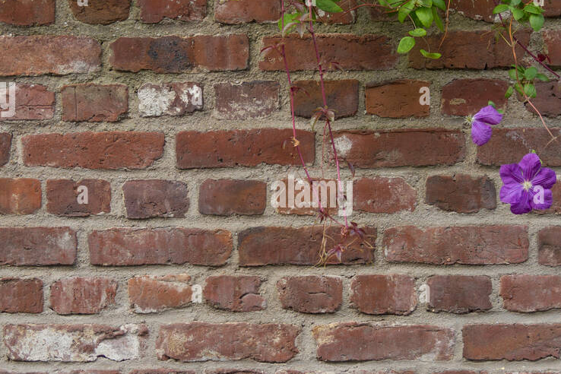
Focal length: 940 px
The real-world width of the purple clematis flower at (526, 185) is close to 0.08 meters.
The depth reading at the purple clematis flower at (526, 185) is 1.27 meters.
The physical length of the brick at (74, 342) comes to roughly 0.20 meters.
